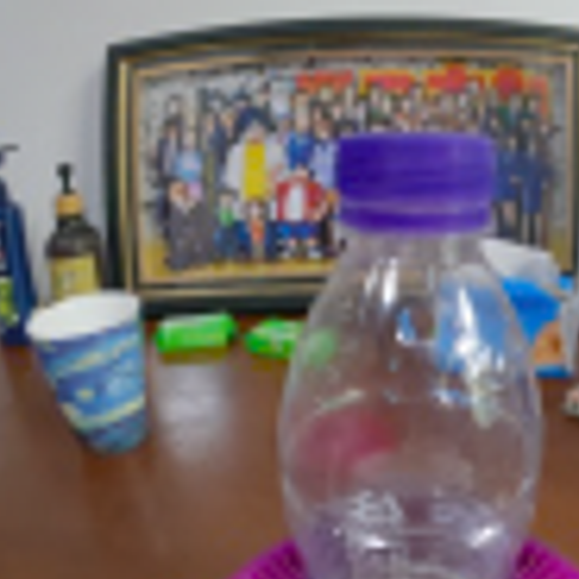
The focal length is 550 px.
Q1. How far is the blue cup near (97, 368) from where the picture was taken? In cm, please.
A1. 37.1 centimetres.

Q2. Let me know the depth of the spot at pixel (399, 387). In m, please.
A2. The spot at pixel (399, 387) sits about 0.089 metres away.

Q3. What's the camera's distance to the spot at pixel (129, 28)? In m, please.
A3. Roughly 0.667 metres from the viewpoint.

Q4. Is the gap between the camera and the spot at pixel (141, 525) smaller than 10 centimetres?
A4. Nope

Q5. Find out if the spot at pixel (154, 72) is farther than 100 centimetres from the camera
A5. Nope

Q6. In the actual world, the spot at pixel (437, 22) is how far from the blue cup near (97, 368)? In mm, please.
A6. About 498 millimetres.

